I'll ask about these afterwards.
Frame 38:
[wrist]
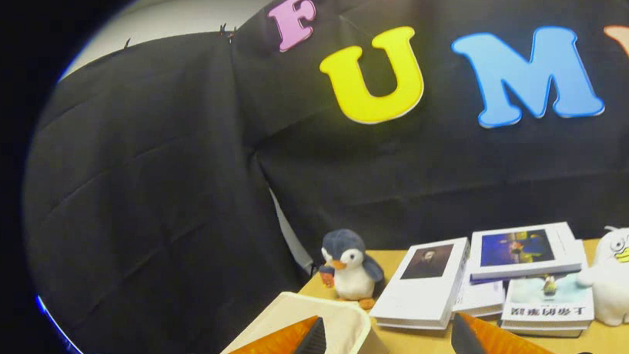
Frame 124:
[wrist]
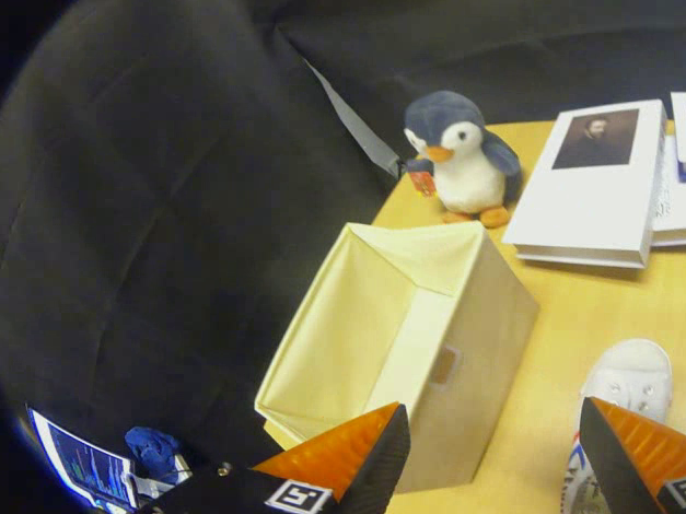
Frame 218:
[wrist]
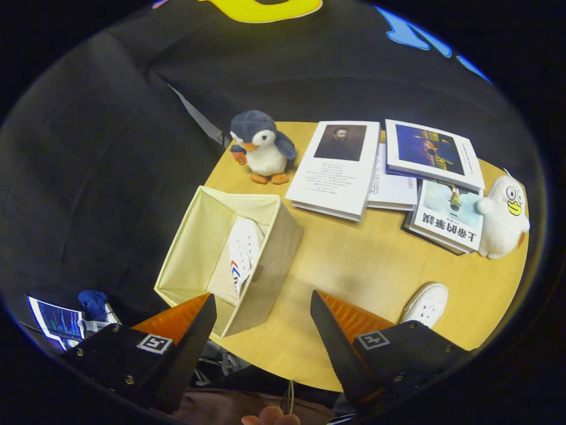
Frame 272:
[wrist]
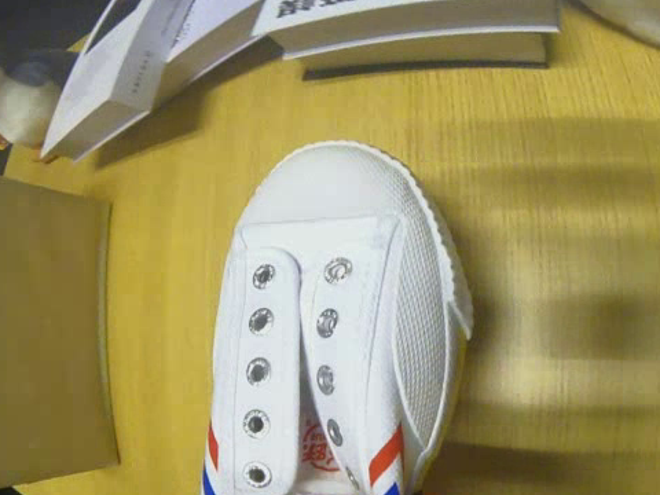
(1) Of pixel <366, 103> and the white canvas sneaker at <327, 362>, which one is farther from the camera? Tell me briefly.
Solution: Pixel <366, 103>, by depth.
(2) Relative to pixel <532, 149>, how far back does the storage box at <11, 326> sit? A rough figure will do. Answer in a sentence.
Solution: The storage box at <11, 326> sits 6 cm further back.
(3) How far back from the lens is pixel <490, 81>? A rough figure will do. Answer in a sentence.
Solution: I'd say 25 cm.
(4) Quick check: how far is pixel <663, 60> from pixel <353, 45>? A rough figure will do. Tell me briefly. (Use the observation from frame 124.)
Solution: Straight line: 69 cm.
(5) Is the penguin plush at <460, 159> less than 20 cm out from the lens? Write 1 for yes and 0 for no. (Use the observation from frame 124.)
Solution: 0
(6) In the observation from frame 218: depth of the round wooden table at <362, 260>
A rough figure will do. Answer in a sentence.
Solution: The round wooden table at <362, 260> sits about 37 cm away.
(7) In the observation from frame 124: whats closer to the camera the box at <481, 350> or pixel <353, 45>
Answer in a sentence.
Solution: The box at <481, 350> is nearer the lens.
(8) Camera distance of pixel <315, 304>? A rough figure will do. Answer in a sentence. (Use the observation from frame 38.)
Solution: Pixel <315, 304> sits about 43 cm away.
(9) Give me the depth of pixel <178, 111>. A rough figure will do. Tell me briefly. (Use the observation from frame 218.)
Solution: Around 75 cm.
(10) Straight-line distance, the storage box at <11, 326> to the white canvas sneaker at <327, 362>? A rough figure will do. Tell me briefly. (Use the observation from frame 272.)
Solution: Best guess: 30 cm.
